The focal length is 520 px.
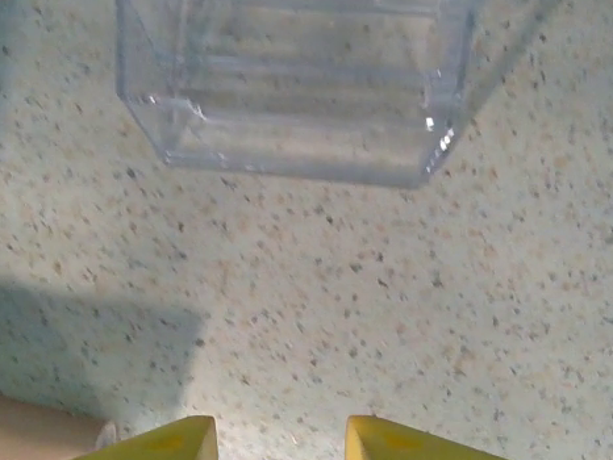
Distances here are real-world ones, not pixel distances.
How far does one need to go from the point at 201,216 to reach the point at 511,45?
0.132m

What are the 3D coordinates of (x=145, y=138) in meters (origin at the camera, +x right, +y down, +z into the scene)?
(-0.065, -0.037, 0.204)

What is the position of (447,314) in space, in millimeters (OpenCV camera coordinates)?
(55, 33, 202)

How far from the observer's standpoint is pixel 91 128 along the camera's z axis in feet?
0.672

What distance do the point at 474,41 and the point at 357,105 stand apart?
0.048 metres

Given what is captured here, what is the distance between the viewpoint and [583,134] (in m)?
0.194

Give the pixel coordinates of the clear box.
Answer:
[297,49]

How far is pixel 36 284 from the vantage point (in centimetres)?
21.1

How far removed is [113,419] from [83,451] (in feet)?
0.069

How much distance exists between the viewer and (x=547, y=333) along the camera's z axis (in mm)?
201

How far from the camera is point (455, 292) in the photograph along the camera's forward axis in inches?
7.93

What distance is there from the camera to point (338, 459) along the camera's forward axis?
0.687 feet

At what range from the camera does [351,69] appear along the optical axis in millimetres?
197

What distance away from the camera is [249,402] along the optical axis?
0.210 m

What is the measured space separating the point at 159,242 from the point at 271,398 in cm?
7.9
